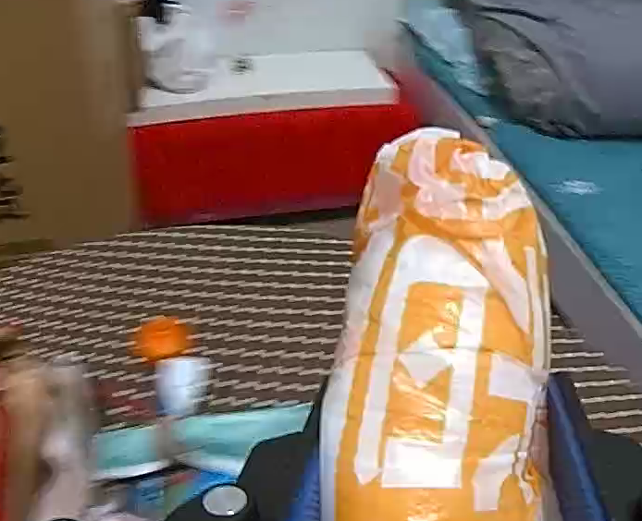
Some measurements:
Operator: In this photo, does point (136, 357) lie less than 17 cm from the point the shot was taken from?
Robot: No
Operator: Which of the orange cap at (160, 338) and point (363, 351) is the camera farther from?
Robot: orange cap at (160, 338)
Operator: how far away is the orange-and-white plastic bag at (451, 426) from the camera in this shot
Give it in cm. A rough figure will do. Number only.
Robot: 9
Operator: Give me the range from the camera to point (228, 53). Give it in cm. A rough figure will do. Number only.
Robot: 158
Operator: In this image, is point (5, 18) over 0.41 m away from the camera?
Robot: Yes
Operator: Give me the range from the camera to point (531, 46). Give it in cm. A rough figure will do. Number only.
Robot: 112
